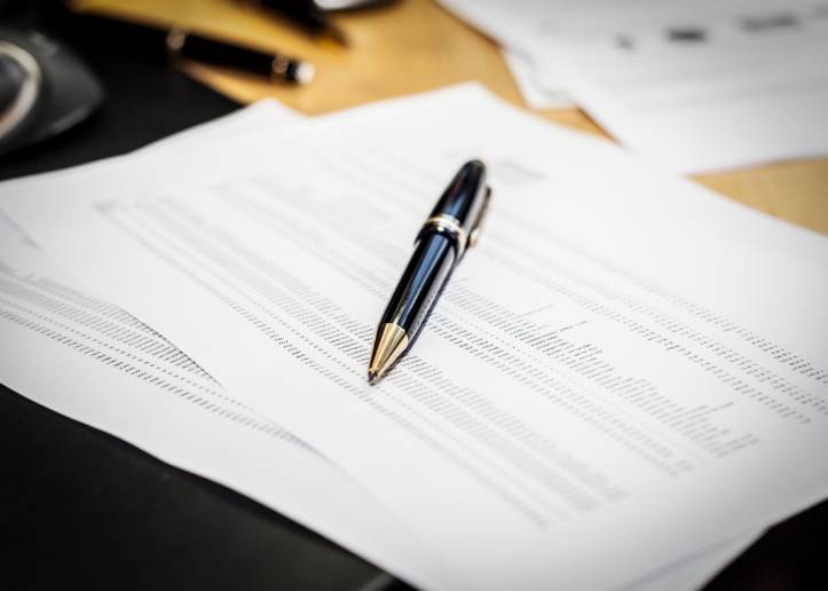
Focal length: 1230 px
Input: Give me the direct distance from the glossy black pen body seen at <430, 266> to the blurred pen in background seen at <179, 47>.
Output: That's roughly 23.6cm.
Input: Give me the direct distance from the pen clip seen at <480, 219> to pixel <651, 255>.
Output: That's roughly 7.2cm.
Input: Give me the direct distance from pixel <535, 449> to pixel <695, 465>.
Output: That's roughly 5.3cm.
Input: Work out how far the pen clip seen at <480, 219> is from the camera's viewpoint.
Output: It's about 51.6cm away.
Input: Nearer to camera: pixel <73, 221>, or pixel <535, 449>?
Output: The nearer one is pixel <535, 449>.
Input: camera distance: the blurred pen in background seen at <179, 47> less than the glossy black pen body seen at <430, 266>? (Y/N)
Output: N
